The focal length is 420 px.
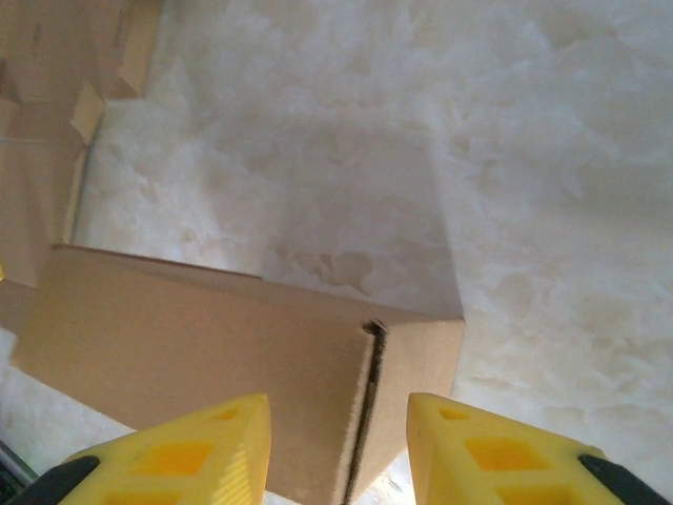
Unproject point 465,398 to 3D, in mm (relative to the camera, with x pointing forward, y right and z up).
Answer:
(240, 75, -82)

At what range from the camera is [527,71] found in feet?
0.81

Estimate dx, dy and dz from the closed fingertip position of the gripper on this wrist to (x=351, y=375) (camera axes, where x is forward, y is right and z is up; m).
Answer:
(0.017, 0.003, 0.004)

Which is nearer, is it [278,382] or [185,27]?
[278,382]

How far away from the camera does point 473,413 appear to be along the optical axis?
0.260 ft

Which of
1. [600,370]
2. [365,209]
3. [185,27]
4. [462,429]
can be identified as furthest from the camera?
[185,27]

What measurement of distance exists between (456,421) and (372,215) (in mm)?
211

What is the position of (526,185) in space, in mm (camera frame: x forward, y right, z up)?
(240, 110, 42)

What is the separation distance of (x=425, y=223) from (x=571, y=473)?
211 millimetres

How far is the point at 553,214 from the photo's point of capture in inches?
9.14

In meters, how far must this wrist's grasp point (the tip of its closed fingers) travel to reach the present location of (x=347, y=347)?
0.02

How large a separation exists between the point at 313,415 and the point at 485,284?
162 mm

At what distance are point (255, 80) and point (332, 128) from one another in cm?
8.9

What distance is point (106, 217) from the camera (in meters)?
0.39

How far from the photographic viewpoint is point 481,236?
0.25 metres

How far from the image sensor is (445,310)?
0.25 m

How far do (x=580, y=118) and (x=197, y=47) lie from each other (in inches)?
12.41

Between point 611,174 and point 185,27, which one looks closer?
point 611,174

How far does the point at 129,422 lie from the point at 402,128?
22.8cm

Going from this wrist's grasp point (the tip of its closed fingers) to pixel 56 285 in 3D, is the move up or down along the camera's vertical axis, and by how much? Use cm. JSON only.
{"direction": "up", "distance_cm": 2.4}

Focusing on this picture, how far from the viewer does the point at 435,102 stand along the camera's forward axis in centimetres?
26.9

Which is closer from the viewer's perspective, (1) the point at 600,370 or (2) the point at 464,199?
(1) the point at 600,370

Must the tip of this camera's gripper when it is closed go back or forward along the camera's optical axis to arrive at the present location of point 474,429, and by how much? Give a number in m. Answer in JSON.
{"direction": "back", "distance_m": 0.022}

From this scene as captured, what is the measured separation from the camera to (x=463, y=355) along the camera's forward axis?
0.24 m

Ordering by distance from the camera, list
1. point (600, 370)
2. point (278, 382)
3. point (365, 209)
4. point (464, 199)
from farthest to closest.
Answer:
point (365, 209) > point (464, 199) > point (600, 370) > point (278, 382)

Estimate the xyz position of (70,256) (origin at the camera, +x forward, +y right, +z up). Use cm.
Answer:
(16.6, -10.8, 0.0)

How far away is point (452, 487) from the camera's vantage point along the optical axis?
61mm
